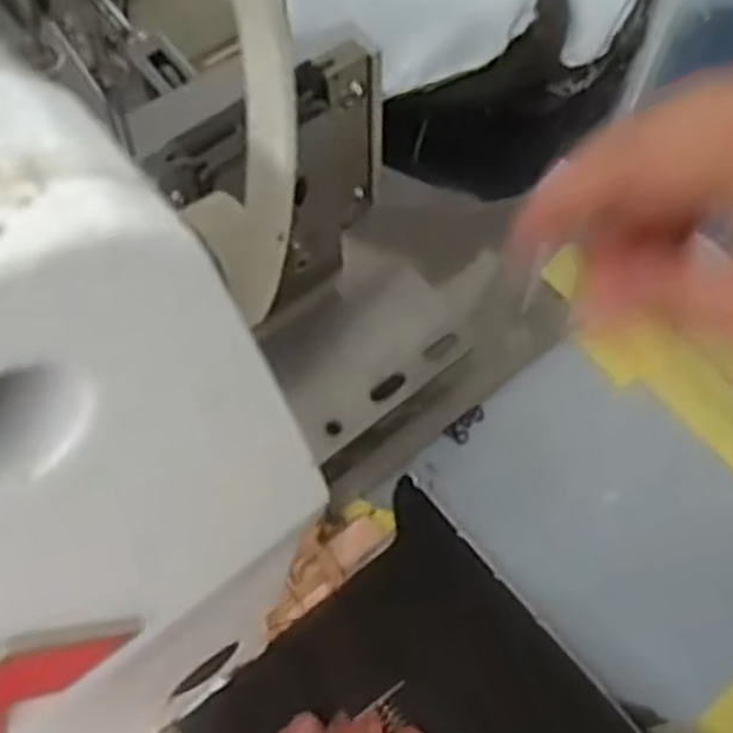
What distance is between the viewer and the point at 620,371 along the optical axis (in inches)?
13.61

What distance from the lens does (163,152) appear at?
0.830 feet

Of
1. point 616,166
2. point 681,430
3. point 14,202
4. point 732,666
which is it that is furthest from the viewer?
point 681,430

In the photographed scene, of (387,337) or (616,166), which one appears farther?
(387,337)

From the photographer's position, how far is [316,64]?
0.269 metres

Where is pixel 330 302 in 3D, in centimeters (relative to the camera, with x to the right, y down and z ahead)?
(-1.3, -2.4, 34.1)

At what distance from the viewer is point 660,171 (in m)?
0.231

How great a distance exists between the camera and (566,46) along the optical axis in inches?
14.36

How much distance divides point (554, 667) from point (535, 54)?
0.233 meters

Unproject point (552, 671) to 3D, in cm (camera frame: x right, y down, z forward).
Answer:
(6.1, 9.9, 28.9)

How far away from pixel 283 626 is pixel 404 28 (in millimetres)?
237

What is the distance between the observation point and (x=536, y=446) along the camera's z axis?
33.0 cm

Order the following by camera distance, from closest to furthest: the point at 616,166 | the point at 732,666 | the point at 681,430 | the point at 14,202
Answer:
the point at 14,202 → the point at 616,166 → the point at 732,666 → the point at 681,430

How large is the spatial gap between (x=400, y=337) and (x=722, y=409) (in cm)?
12.7

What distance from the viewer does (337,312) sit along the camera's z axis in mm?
339

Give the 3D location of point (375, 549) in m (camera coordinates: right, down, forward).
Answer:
(0.003, 0.064, 0.316)

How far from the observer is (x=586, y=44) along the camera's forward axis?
0.362m

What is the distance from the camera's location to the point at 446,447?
33.4 centimetres

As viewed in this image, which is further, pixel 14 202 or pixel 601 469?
pixel 601 469

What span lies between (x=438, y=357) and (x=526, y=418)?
0.040 meters

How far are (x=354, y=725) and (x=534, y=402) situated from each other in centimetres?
13.3

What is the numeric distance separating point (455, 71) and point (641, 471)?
0.175 meters

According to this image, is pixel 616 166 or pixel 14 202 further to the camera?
pixel 616 166
